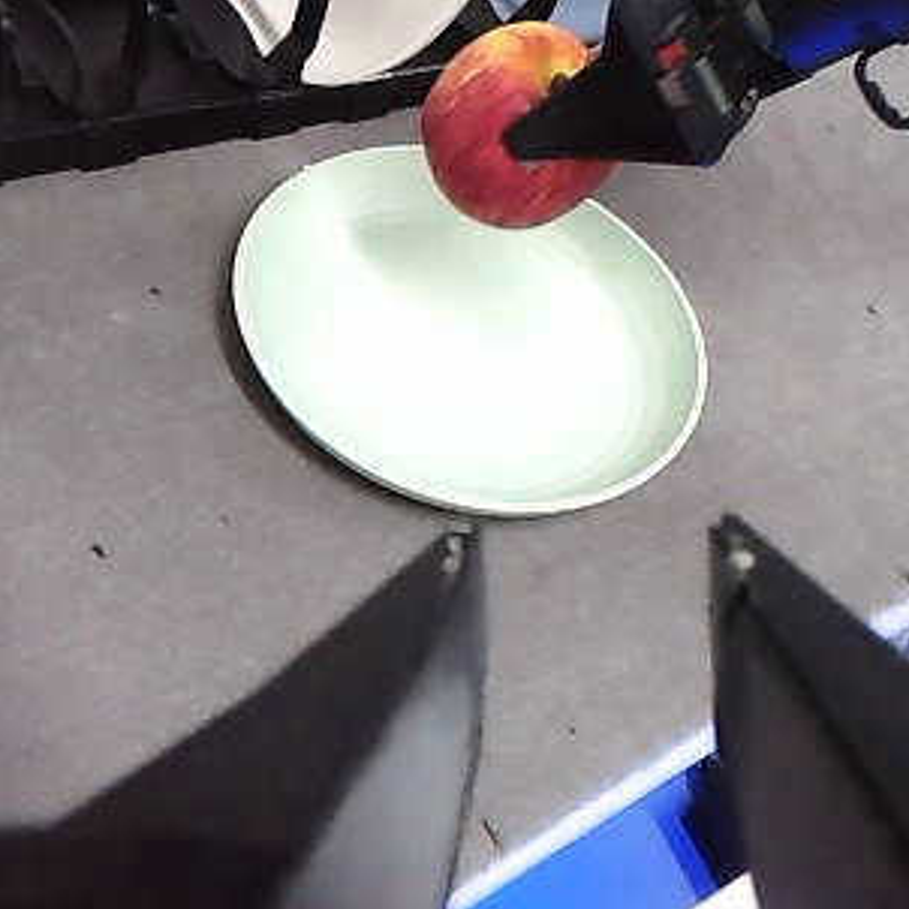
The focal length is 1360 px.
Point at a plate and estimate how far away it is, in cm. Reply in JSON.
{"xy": [471, 332], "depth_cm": 57.5}
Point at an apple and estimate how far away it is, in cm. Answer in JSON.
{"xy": [510, 124], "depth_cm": 50.3}
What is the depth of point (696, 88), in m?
0.46
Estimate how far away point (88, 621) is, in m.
0.44
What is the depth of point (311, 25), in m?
0.60
